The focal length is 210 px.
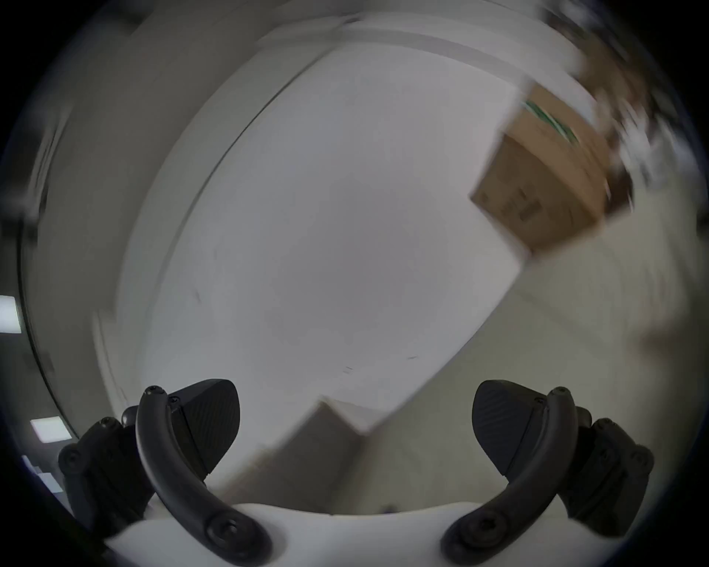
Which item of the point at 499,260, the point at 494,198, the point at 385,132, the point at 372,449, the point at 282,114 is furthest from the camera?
the point at 282,114

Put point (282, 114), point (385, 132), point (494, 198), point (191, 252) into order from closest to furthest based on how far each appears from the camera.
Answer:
point (494, 198), point (385, 132), point (282, 114), point (191, 252)

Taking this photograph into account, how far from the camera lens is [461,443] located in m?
0.430

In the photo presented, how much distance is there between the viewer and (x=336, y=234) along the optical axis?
1276 mm

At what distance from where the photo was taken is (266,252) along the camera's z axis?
1399 mm

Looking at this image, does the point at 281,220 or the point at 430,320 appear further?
the point at 281,220

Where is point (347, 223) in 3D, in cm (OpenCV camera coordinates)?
(-4.6, -37.8, 126.2)

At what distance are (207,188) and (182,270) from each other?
0.860 meters

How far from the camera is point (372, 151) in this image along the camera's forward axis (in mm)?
1233

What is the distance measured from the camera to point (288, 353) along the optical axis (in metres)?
1.329

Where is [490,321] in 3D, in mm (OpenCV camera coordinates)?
(709, 196, 941)

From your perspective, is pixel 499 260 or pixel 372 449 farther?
pixel 499 260

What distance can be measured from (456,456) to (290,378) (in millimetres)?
1189

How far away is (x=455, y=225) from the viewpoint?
1.105 meters

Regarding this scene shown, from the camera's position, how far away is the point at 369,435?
91.2cm

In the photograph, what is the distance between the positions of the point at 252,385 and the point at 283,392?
0.294 meters

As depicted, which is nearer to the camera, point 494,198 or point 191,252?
point 494,198

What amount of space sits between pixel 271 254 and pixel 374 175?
880 mm

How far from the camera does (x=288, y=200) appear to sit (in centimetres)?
137.4

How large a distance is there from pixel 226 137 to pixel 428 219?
2208 millimetres

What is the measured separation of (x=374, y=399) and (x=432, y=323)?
0.585m

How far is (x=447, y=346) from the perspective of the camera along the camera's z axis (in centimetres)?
109.3

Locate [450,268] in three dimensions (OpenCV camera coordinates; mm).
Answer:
(540, -87, 1109)
